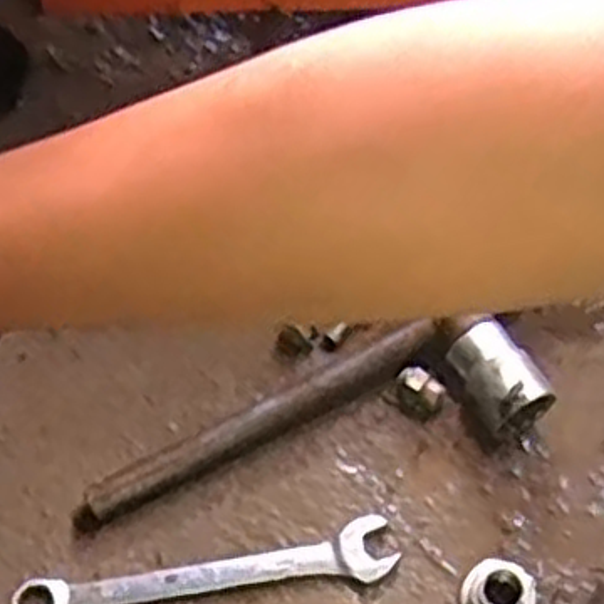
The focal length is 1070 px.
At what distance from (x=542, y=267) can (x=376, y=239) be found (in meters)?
0.045

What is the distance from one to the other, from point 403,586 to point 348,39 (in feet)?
1.231

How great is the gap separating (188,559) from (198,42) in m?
0.355

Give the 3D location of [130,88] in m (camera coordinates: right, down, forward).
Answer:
(-0.113, -0.143, 0.735)

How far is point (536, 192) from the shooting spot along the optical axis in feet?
0.852

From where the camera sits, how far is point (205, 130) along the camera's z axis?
0.921 ft

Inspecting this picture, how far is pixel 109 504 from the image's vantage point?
1.947ft

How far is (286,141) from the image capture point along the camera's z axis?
273 mm

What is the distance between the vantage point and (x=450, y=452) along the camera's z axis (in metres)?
0.609

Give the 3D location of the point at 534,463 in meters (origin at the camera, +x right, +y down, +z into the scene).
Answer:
(0.135, 0.094, 0.605)

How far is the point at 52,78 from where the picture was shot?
0.736 meters

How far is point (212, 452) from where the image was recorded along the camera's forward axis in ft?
1.987

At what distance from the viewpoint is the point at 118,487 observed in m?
0.595

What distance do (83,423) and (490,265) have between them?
405mm

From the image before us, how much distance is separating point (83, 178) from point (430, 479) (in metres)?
0.366

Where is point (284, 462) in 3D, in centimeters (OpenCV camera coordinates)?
(-0.9, 9.2, 61.5)

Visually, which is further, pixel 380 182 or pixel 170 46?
pixel 170 46

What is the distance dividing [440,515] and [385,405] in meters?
0.072

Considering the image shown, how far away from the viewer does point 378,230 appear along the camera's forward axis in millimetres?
277
